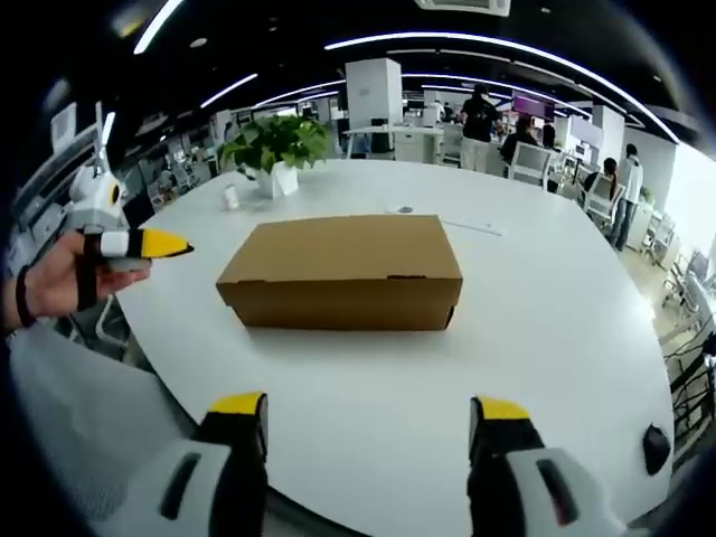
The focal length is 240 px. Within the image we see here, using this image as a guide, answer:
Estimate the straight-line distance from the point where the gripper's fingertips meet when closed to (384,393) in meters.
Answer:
0.124

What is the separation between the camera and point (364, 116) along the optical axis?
4328mm

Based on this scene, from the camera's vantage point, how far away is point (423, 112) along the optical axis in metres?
4.183

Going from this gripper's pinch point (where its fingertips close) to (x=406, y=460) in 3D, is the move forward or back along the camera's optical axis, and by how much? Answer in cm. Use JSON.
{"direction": "forward", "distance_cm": 5.1}

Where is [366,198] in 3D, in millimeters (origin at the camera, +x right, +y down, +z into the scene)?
(-6, -258, 648)

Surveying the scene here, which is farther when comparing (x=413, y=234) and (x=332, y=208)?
(x=332, y=208)

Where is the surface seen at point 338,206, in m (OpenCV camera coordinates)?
(-0.082, -0.224, 0.618)

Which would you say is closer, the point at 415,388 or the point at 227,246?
the point at 415,388

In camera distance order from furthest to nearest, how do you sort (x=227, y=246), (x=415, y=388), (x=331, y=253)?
(x=227, y=246)
(x=331, y=253)
(x=415, y=388)

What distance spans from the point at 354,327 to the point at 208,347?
8.85 inches

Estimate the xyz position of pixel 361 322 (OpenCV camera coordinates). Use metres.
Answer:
(-0.008, 0.044, 0.292)

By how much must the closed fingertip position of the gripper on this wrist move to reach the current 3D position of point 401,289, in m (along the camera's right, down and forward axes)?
(0.023, -0.054, 0.120)

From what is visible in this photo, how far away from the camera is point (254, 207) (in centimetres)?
69.3

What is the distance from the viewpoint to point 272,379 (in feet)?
0.826

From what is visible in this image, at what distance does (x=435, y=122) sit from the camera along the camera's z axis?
4307 mm

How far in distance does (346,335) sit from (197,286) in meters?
0.348

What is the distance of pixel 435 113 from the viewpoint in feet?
13.887

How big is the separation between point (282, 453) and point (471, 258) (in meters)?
0.419

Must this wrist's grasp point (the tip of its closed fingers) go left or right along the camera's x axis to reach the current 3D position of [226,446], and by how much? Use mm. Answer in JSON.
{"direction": "left", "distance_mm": 59}

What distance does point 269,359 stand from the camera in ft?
0.897

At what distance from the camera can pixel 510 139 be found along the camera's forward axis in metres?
1.873

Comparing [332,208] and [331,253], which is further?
[332,208]

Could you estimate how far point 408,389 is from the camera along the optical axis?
23.8 cm

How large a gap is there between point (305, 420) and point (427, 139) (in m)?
3.410

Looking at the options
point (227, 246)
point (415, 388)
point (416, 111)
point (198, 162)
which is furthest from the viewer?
point (416, 111)

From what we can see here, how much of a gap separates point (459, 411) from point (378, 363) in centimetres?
10.9

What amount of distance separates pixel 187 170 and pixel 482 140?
5682 millimetres
